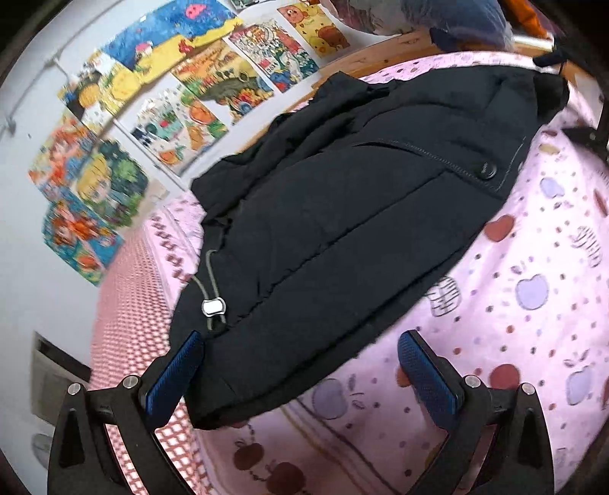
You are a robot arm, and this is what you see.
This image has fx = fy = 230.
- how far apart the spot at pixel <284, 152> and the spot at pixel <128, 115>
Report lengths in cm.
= 71
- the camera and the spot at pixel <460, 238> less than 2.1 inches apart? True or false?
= false
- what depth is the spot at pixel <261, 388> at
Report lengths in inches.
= 4
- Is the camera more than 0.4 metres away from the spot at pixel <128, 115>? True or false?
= true
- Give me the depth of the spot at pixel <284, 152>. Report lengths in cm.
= 34
